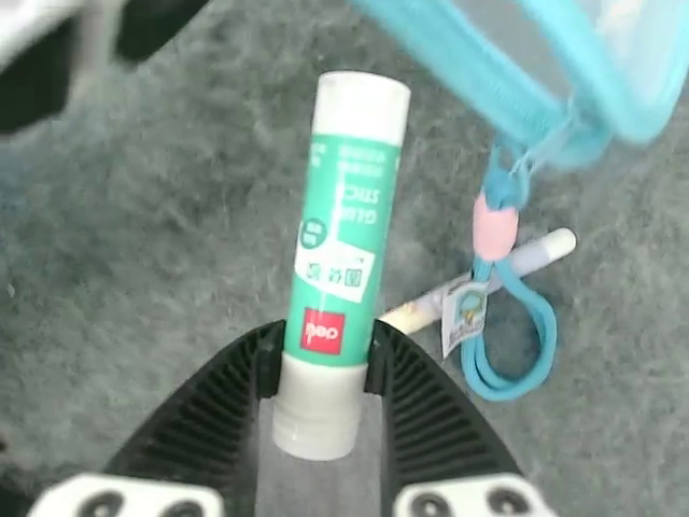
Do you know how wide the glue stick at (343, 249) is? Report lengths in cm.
2.1 centimeters or so.
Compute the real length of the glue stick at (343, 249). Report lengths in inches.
3.6 inches or so.
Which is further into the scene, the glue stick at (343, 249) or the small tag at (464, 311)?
The small tag is farther.
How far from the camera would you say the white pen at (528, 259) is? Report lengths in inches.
I'd estimate 8.5 inches.
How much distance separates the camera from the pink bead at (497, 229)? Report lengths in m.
0.189 meters, roughly.
